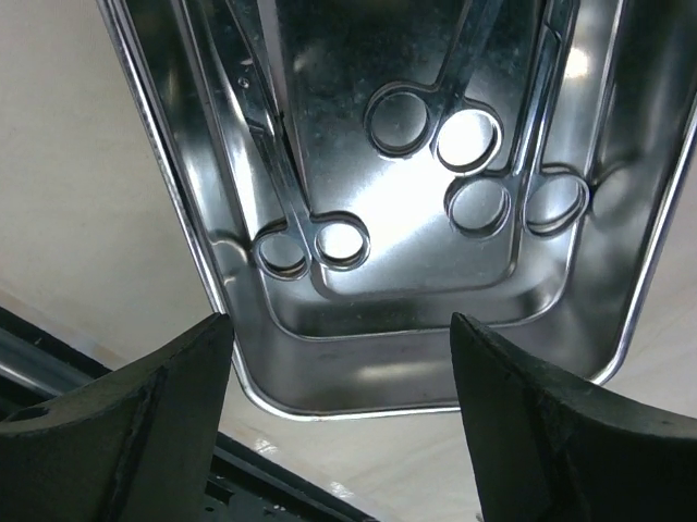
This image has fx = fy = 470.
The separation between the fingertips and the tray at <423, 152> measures 7.8 cm.
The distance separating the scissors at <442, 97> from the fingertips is 9.0 cm.
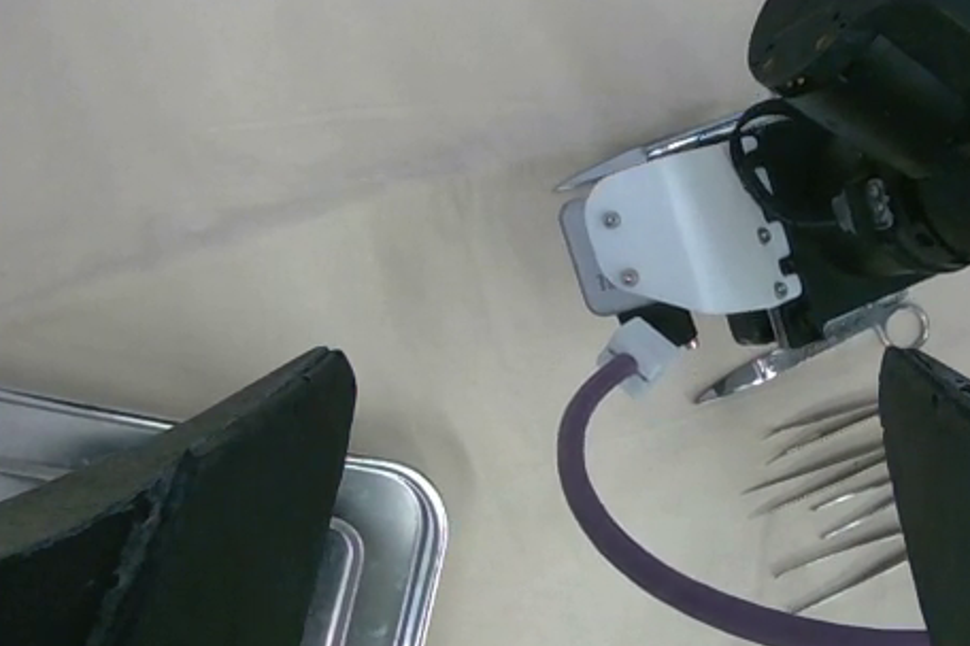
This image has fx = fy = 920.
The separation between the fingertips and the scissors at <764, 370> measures 32.4 cm.
